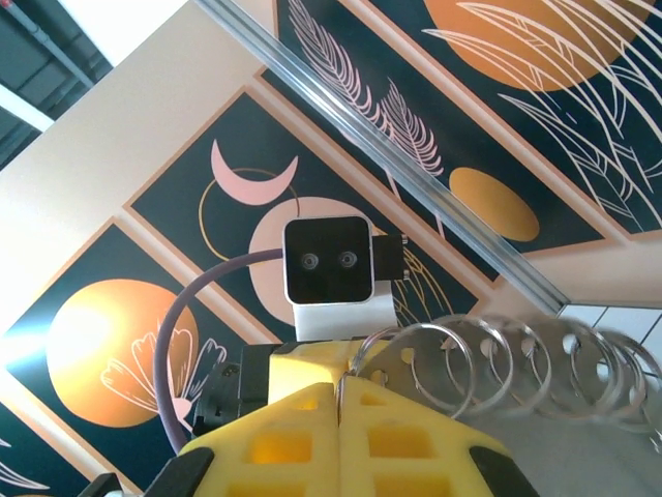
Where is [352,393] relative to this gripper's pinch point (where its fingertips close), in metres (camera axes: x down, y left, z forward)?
(-0.006, -0.002, -0.011)

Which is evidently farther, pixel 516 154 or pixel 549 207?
pixel 549 207

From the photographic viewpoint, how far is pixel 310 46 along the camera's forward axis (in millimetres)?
702

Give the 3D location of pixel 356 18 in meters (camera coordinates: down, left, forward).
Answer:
(-0.322, -0.035, 0.557)

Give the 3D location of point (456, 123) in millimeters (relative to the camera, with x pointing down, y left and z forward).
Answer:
(-186, -182, 587)

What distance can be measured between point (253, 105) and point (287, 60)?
0.105m

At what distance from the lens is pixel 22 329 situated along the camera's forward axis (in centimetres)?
70.7

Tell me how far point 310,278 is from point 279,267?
57.5 cm

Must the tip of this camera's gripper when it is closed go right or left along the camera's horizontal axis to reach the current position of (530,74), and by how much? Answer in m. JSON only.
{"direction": "right", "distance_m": 0.209}

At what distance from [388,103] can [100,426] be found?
0.741m

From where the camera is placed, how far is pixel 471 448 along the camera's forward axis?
62 millimetres

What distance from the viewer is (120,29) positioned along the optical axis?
5.451 feet

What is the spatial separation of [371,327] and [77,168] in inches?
29.50

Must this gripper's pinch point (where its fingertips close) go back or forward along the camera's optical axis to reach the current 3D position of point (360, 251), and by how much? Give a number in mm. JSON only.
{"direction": "forward", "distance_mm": 103}

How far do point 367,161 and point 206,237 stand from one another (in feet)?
1.118

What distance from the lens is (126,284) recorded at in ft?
2.410

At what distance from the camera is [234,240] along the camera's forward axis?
2.502 ft

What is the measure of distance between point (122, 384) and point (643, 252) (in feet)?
2.717

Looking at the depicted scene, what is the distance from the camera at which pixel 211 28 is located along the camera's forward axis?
0.791 m

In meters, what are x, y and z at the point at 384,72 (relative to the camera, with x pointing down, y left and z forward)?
(-0.271, -0.081, 0.613)

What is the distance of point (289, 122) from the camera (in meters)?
0.792

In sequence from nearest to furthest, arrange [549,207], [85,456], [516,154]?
1. [516,154]
2. [549,207]
3. [85,456]

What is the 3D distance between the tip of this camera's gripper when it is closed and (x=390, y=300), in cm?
11.2

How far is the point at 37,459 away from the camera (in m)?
0.691

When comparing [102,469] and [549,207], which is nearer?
[549,207]

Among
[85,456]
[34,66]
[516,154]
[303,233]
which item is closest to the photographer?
[303,233]

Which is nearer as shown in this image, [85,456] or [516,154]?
[516,154]
